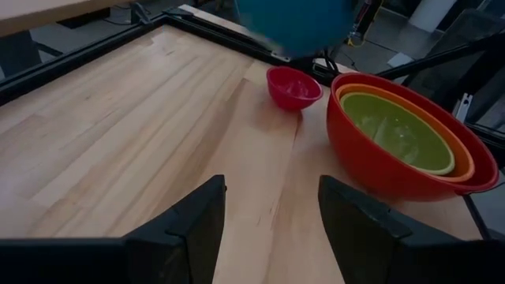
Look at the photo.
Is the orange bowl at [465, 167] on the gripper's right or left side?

Right.

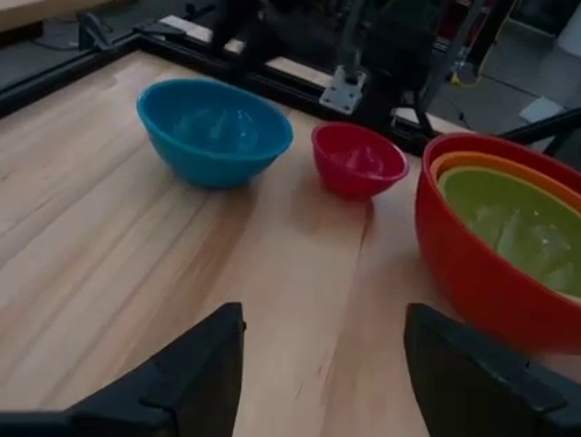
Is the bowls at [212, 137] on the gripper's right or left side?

Left.

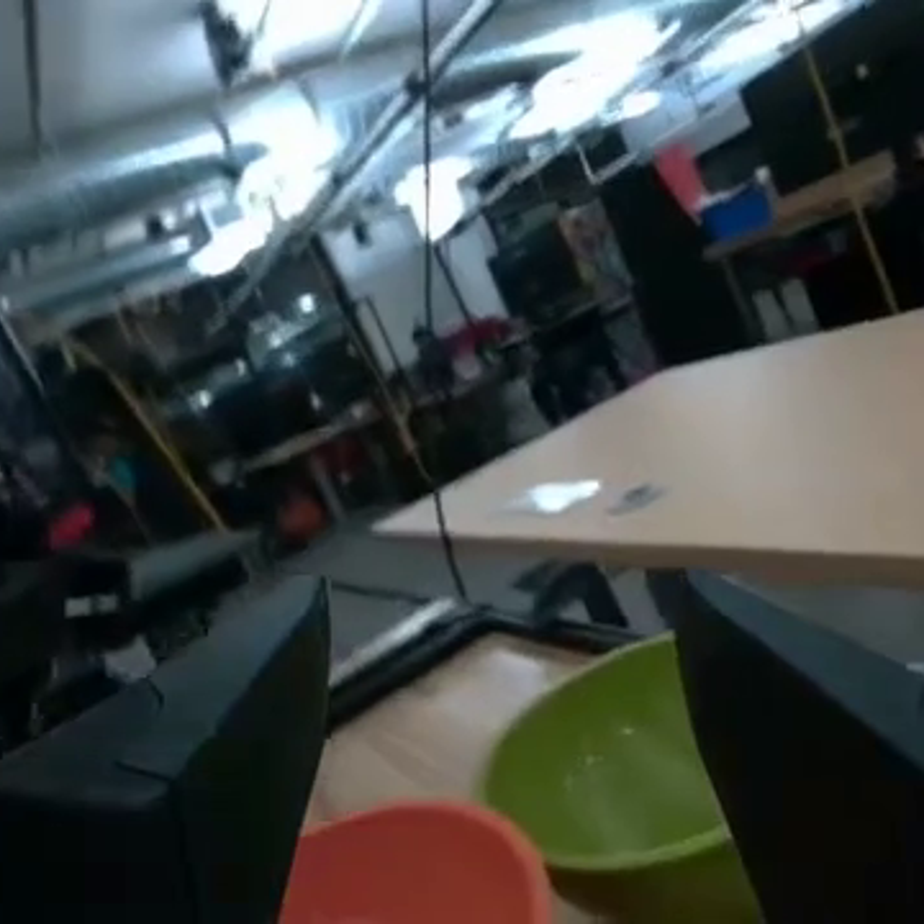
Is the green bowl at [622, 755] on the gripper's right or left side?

Right.

